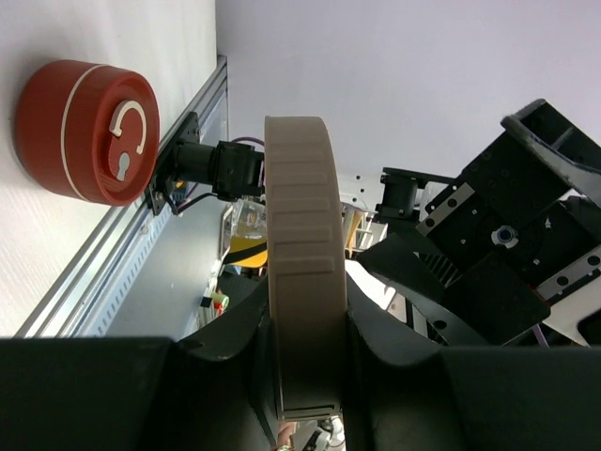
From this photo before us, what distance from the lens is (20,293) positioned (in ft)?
0.997

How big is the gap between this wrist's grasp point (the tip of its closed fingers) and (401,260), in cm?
9.2

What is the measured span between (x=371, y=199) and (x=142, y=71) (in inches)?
14.41

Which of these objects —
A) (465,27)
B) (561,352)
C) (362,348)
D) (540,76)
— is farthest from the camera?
(540,76)

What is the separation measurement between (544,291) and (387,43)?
634 millimetres

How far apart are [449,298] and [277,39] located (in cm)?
67.0

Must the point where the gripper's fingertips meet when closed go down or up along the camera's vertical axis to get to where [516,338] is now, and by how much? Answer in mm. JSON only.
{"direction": "down", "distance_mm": 54}

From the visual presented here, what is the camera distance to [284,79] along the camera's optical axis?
0.796 metres

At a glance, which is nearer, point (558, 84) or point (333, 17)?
point (333, 17)

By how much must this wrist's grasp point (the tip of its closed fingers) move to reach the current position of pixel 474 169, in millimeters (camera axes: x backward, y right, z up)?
(-80, 105, 55)

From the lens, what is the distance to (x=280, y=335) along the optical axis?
94mm

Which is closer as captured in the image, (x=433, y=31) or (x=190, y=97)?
(x=190, y=97)

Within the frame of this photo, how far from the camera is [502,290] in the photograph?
0.230 meters

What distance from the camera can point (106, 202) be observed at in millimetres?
300

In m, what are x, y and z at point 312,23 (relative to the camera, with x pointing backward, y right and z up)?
(-0.705, 0.013, 0.391)

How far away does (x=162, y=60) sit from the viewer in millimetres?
484

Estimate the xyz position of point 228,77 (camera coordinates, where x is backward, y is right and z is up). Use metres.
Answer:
(-0.806, -0.169, 0.328)

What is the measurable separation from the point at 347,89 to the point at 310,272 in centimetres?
77.4

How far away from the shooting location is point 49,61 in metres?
0.286

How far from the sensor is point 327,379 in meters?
0.097

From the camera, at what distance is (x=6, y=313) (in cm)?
29.2

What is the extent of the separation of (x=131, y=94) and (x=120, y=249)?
22.5 centimetres

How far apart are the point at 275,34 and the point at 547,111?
64.5 cm

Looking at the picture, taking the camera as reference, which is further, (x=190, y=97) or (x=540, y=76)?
(x=540, y=76)

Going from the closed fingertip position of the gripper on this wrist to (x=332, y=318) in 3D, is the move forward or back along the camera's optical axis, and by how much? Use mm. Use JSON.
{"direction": "back", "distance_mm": 54}

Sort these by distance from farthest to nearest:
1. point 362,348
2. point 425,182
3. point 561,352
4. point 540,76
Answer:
point 540,76
point 425,182
point 362,348
point 561,352

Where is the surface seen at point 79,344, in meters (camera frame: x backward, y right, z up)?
(-0.035, -0.022, -0.011)
